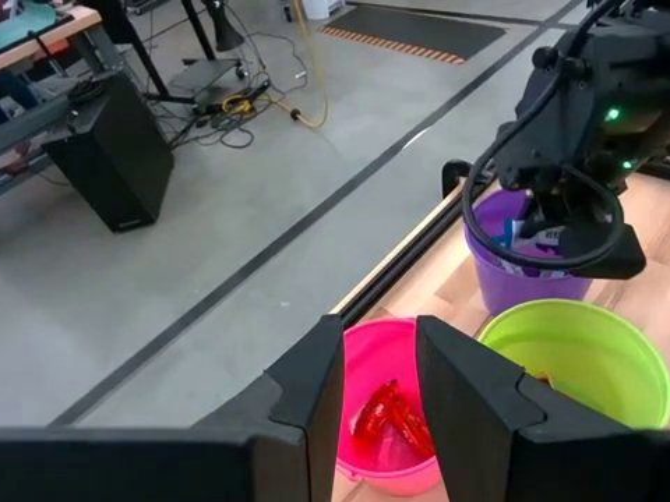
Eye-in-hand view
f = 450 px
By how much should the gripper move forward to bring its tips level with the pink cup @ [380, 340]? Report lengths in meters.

0.301 m

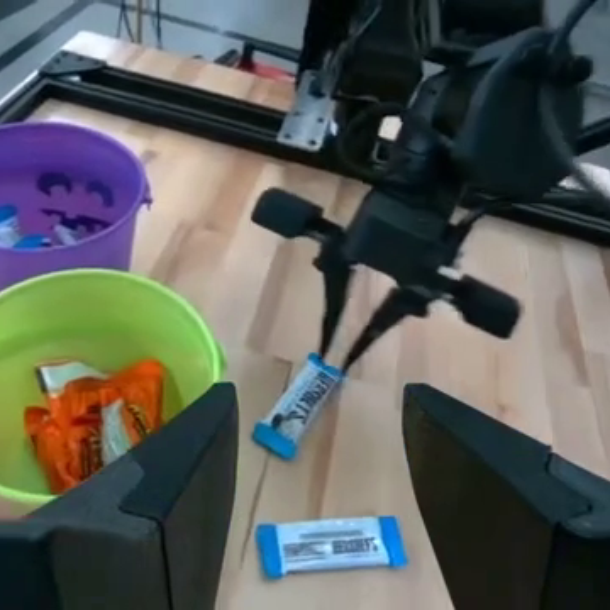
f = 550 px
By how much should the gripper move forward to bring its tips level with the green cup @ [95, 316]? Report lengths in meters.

0.236 m

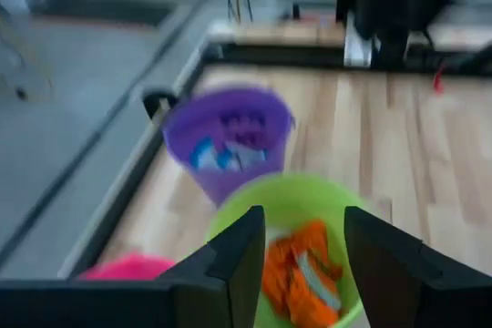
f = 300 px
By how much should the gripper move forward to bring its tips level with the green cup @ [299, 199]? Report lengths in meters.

0.186 m

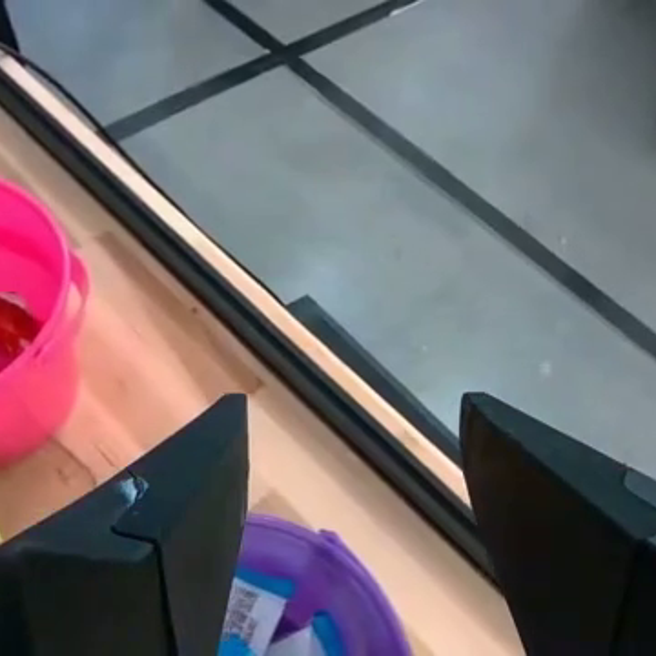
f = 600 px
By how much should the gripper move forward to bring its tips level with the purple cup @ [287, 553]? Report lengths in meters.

0.110 m

